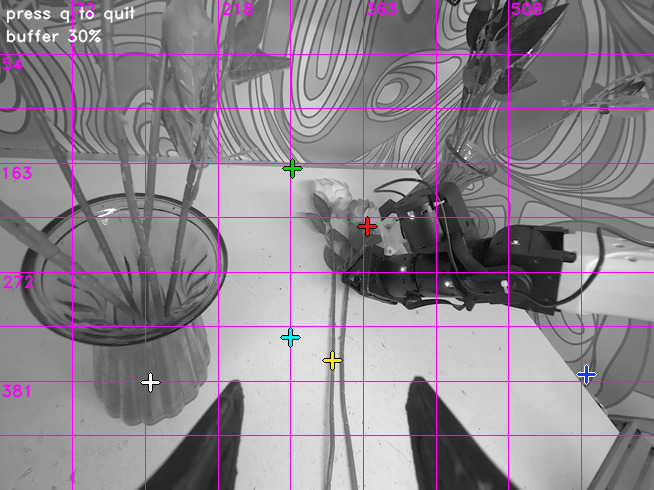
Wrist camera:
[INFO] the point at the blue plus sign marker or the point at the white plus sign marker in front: point at the white plus sign marker
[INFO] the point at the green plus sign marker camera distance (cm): 63.5
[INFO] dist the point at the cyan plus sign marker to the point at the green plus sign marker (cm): 37.9
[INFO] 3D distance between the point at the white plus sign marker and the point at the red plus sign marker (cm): 42.9
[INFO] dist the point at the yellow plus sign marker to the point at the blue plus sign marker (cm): 61.8
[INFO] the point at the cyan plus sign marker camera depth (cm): 39.4
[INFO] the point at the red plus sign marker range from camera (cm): 55.7
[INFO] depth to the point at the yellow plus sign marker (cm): 39.2
